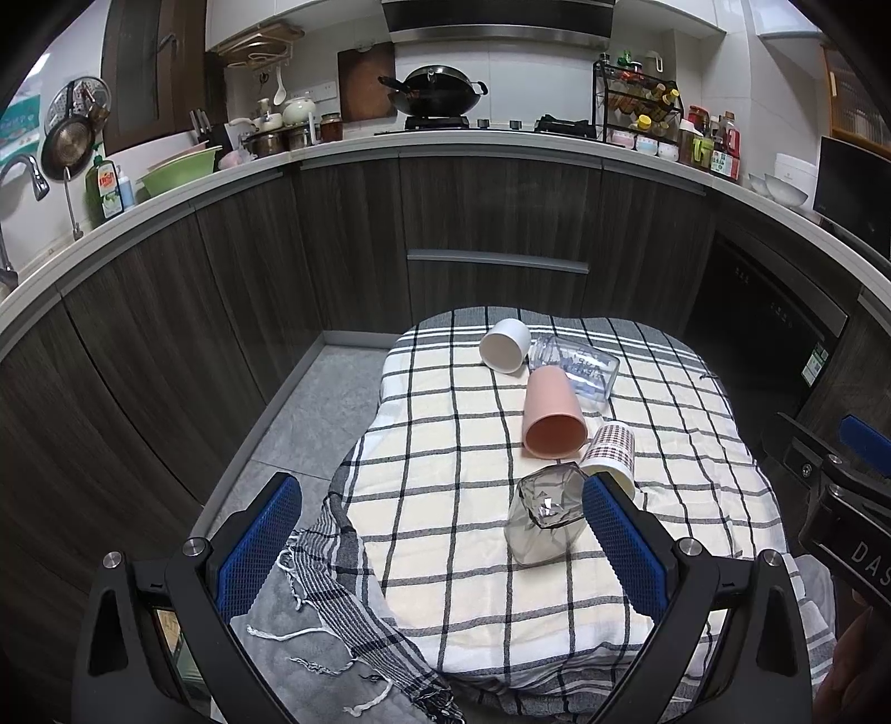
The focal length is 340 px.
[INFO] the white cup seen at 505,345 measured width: 8 cm.
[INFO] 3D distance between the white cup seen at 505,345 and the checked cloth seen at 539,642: 39 cm.
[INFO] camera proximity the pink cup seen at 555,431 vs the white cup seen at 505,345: The pink cup.
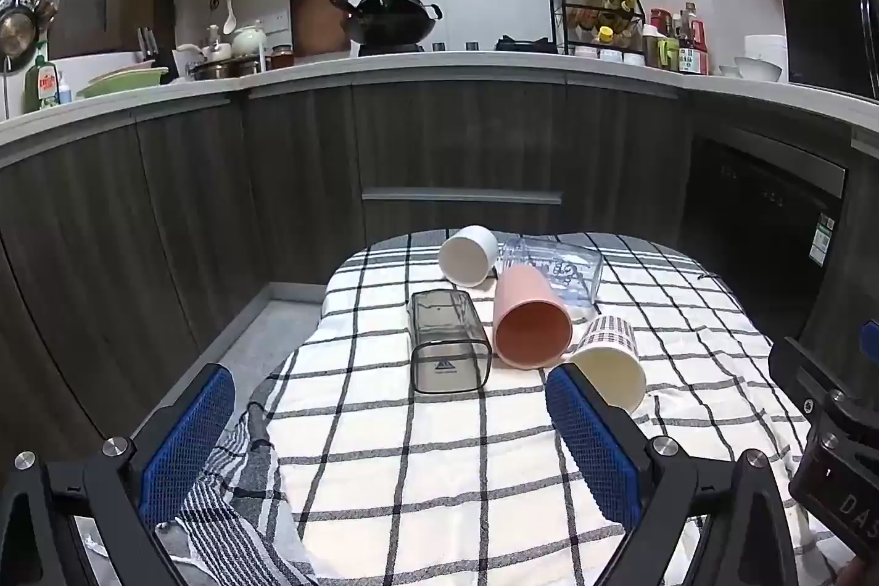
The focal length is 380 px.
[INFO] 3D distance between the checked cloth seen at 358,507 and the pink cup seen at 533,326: 23 cm.
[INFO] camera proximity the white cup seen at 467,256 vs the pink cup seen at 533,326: The pink cup.
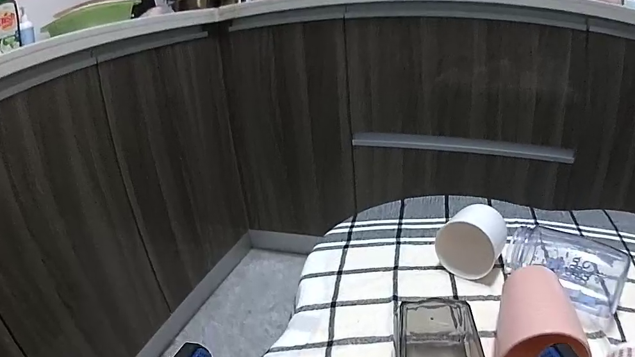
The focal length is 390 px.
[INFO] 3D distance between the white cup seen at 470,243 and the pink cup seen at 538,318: 15 cm.
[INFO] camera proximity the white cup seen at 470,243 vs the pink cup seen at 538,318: The pink cup.
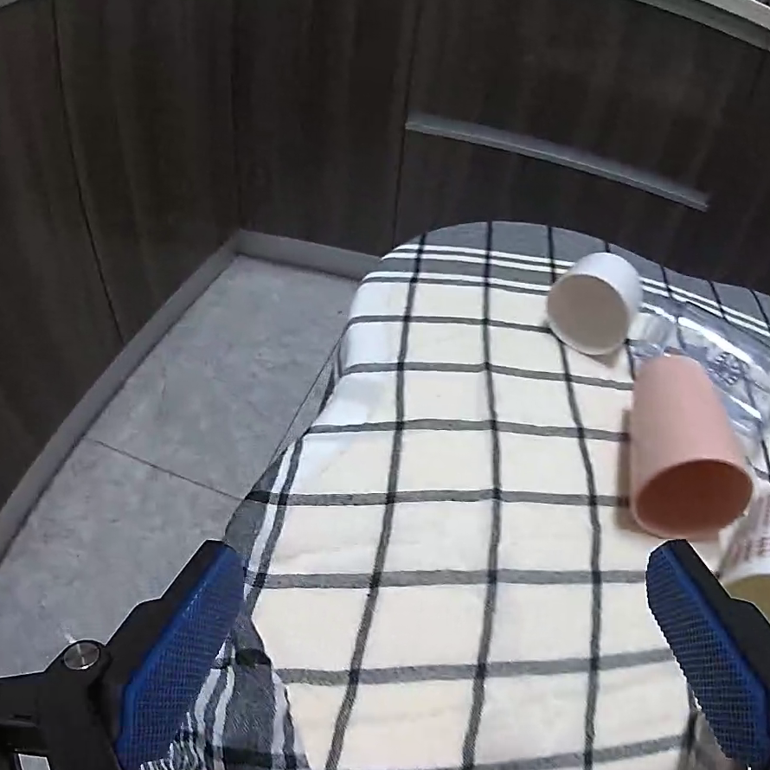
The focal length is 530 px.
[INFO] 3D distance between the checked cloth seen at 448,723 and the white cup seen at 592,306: 30 cm.
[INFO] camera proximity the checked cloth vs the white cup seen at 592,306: The checked cloth.
